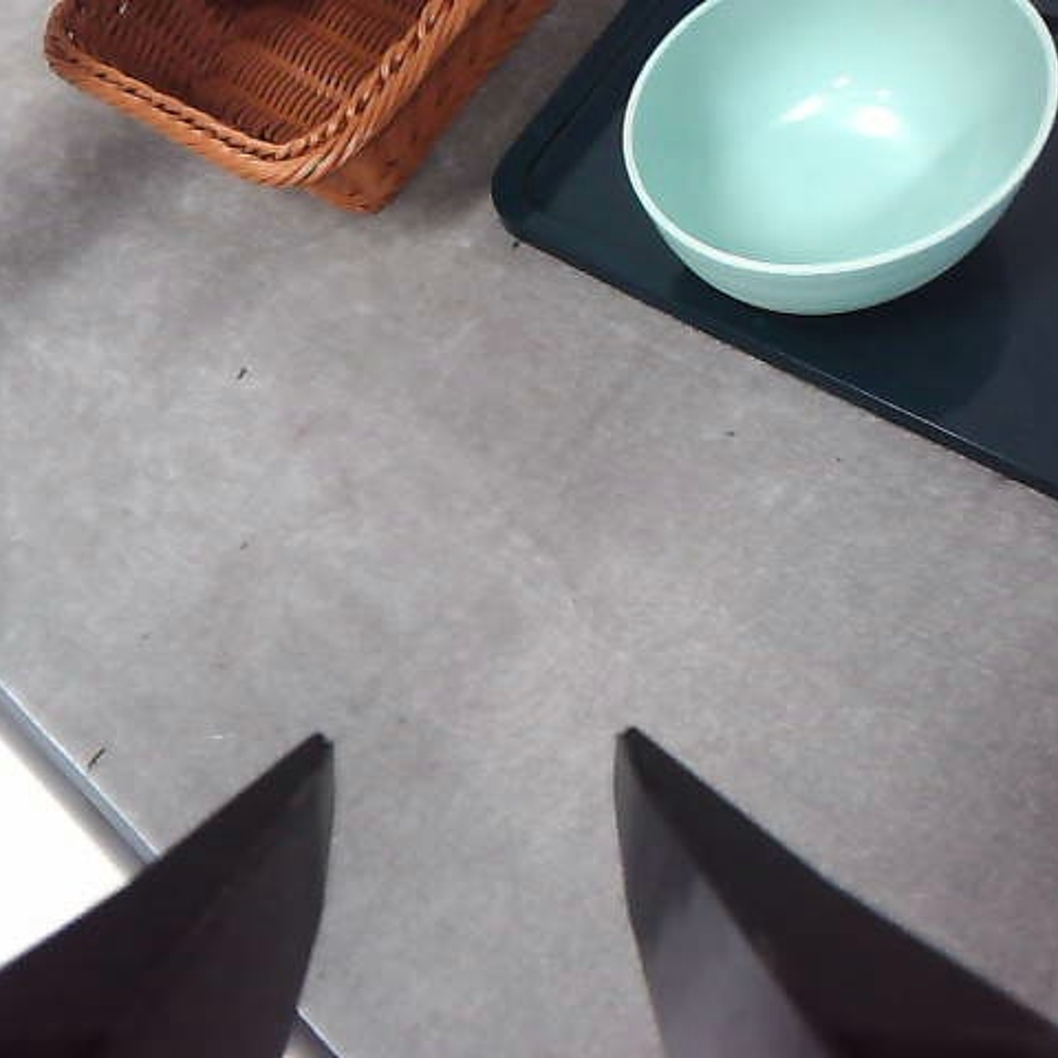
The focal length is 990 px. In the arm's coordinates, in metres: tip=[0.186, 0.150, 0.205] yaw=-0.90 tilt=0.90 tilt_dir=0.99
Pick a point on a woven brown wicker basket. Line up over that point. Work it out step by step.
Woven brown wicker basket: at (316, 100)
Going straight down, the gripper lands at: (702, 913)
Offset right in the picture ≈ -0.133 m
Offset up in the picture ≈ 0.337 m
Picture right, in the arm's axes = (cos(yaw), sin(yaw)) = (cos(-0.90), sin(-0.90)) = (0.622, -0.783)
Picture up, in the arm's axes = (-sin(yaw), cos(yaw)) = (0.783, 0.622)
Move = offset right × picture right + offset up × picture up = -0.133 × (0.622, -0.783) + 0.337 × (0.783, 0.622) = (0.181, 0.314) m
Goal = tip + move = (0.186, 0.150) + (0.181, 0.314) = (0.367, 0.464) m
Distance to move = √(0.181² + 0.314²) = 0.362 m
Lined up already (within 0.02 m)? 0.362 ≥ 0.02, so no
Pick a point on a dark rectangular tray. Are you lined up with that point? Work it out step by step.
Dark rectangular tray: at (1017, 362)
Going straight down, the gripper lands at: (702, 913)
Offset right in the picture ≈ 0.109 m
Offset up in the picture ≈ 0.153 m
Picture right, in the arm's axes = (cos(yaw), sin(yaw)) = (cos(-0.90), sin(-0.90)) = (0.622, -0.783)
Picture up, in the arm's axes = (-sin(yaw), cos(yaw)) = (0.783, 0.622)
Move = offset right × picture right + offset up × picture up = 0.109 × (0.622, -0.783) + 0.153 × (0.783, 0.622) = (0.188, 0.010) m
Goal = tip + move = (0.186, 0.150) + (0.188, 0.010) = (0.374, 0.160) m
Distance to move = √(0.188² + 0.010²) = 0.188 m
Lined up (within 0.02 m)? 0.188 ≥ 0.02, so no
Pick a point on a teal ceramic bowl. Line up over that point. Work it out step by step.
Teal ceramic bowl: at (827, 153)
Going straight down, the gripper lands at: (702, 913)
Offset right in the picture ≈ 0.068 m
Offset up in the picture ≈ 0.246 m
Picture right, in the arm's axes = (cos(yaw), sin(yaw)) = (cos(-0.90), sin(-0.90)) = (0.622, -0.783)
Picture up, in the arm's axes = (-sin(yaw), cos(yaw)) = (0.783, 0.622)
Move = offset right × picture right + offset up × picture up = 0.068 × (0.622, -0.783) + 0.246 × (0.783, 0.622) = (0.235, 0.100) m
Goal = tip + move = (0.186, 0.150) + (0.235, 0.100) = (0.421, 0.250) m
Distance to move = √(0.235² + 0.100²) = 0.255 m
Lined up already (within 0.02 m)? 0.255 ≥ 0.02, so no
